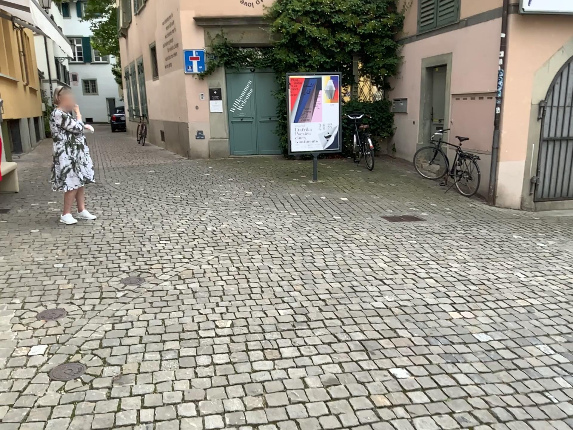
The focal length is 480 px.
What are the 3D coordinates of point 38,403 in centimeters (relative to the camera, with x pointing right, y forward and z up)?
(-117, 229, -90)

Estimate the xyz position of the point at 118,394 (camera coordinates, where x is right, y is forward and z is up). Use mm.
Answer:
(-817, 2385, -896)

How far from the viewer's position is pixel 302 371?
8.63 ft

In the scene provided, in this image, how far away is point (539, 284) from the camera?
13.5ft

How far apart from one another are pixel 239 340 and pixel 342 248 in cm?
218

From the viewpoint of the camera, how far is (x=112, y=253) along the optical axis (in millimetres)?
4547

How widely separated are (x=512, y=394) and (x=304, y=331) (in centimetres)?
123

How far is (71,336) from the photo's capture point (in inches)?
116

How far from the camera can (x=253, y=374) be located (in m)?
2.60

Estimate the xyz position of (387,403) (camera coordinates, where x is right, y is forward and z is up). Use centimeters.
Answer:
(52, 237, -93)

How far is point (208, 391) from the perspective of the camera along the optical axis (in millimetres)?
2422

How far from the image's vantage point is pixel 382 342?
2.99m

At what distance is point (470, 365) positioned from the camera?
9.14 ft

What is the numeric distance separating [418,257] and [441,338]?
5.60 feet

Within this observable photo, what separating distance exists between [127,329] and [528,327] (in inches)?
107

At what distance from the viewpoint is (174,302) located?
3.49 metres

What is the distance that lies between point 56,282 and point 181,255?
113 centimetres
